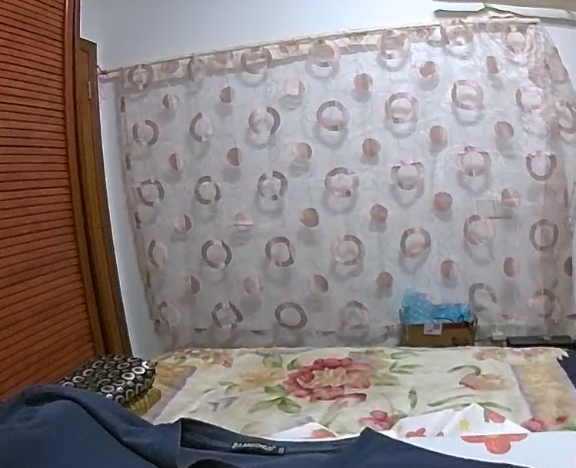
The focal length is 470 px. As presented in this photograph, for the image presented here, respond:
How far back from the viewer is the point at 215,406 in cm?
115.5

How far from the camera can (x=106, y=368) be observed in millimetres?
541

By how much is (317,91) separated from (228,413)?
149.1 cm

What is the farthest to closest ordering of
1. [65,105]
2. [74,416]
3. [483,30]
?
[483,30] > [65,105] > [74,416]

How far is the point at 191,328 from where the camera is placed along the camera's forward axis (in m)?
2.311

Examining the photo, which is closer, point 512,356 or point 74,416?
point 74,416

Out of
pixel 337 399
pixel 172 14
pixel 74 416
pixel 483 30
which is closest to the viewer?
pixel 74 416

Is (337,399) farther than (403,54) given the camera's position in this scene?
No

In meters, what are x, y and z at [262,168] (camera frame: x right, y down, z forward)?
(-0.114, -0.299, 2.174)

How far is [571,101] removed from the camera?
6.005 feet

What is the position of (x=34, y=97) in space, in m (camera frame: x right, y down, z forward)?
(-0.693, -0.424, 1.185)

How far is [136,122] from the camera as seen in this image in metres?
2.281

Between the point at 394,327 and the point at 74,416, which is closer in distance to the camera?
the point at 74,416

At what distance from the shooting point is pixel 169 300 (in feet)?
7.630

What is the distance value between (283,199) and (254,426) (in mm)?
1281

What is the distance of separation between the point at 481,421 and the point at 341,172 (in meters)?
1.474

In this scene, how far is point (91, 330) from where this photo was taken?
1.363m

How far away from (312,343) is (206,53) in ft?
4.840

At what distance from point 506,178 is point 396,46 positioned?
2.450 ft

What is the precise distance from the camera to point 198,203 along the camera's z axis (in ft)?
7.380

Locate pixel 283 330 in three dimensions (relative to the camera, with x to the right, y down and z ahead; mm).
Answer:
(-22, 447, 2202)

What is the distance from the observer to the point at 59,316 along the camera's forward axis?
1232 millimetres

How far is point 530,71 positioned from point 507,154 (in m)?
0.415
